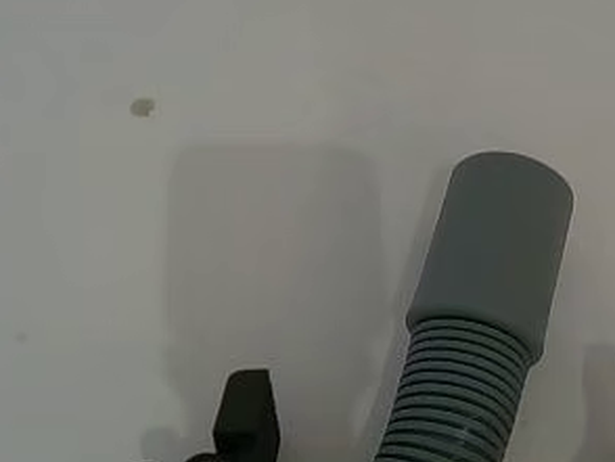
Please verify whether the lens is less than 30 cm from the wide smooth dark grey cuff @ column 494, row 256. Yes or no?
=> yes
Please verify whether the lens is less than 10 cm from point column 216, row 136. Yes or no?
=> no
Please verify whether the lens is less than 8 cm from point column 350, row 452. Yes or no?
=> no
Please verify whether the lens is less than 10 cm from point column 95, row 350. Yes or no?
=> no
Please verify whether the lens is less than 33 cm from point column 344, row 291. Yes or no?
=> yes
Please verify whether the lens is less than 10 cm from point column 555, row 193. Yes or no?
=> no
